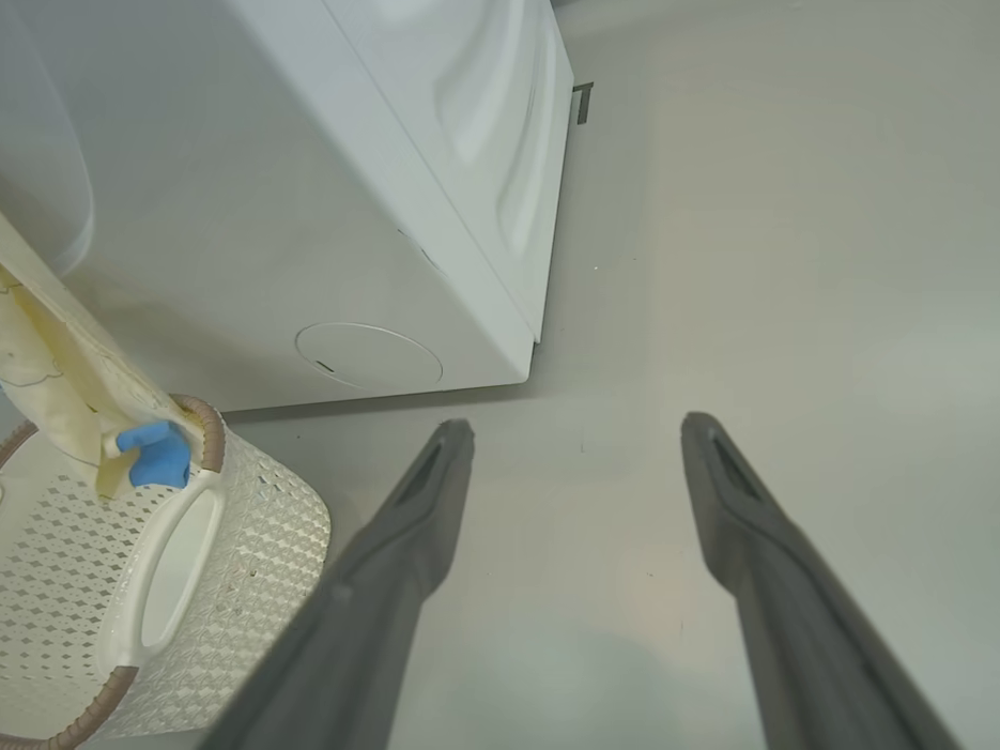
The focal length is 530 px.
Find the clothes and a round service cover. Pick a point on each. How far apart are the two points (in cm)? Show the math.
Clothes: pixel (14, 332), depth ≈ 32.8 cm
Round service cover: pixel (365, 355), depth ≈ 40.9 cm
Difference across the image ≈ 20.6 cm
Depth difference = 40.9 − 32.8 = 8.1 cm
Distance = √(difference across the image² + depth difference²) = √(20.6² + 8.1²) = 22.1 cm
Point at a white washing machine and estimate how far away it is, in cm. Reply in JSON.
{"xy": [323, 193], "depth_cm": 26.4}
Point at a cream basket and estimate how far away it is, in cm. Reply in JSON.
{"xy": [56, 601], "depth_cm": 45.1}
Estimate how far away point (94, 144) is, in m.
0.243
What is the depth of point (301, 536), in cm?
40.1
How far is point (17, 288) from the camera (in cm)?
32.0
